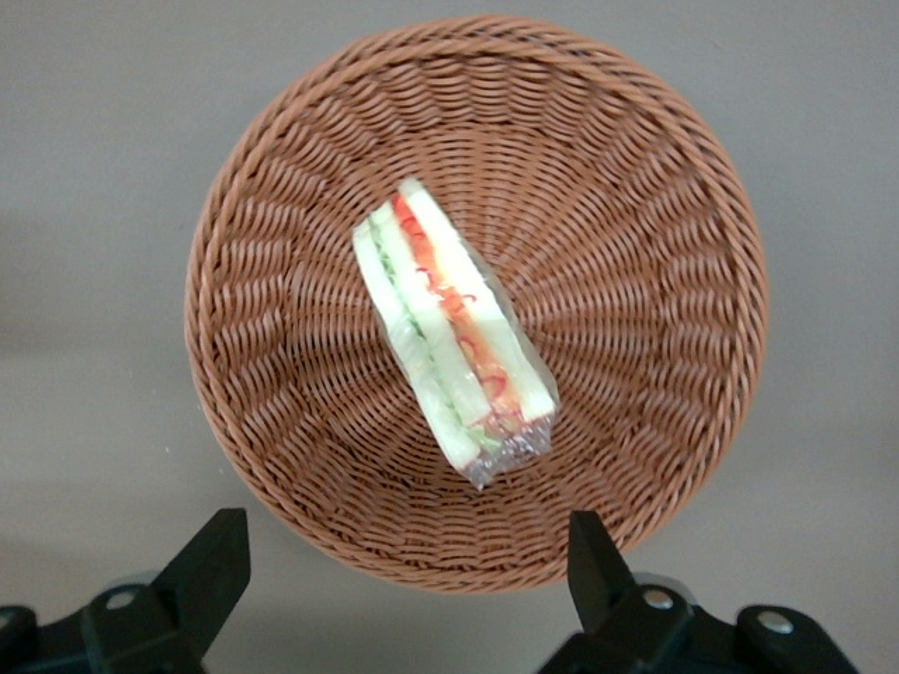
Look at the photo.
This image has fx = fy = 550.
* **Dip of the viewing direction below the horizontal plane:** 81°
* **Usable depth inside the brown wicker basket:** 45mm
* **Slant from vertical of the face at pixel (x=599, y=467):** 35°
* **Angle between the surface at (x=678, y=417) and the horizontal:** 62°
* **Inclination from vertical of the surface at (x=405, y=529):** 34°
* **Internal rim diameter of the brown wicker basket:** 273mm
